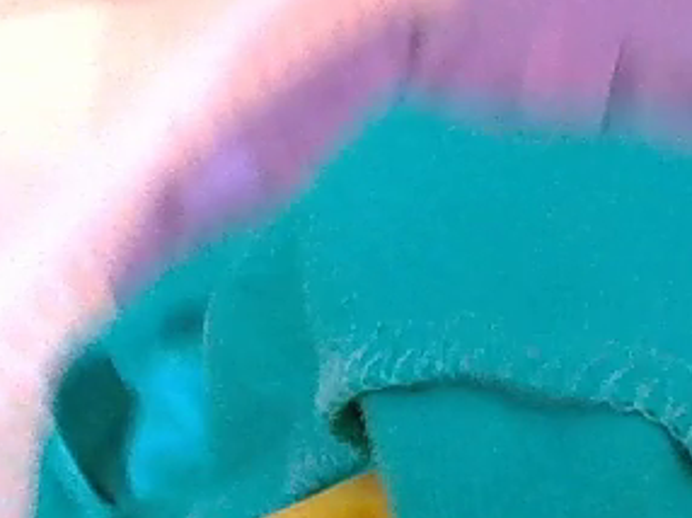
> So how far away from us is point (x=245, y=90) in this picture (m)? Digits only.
0.269
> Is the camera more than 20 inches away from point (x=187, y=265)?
no
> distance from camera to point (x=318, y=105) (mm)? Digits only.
259
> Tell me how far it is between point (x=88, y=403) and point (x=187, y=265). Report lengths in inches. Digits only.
1.7
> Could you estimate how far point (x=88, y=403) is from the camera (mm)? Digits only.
253
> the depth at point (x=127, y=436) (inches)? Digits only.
10.0
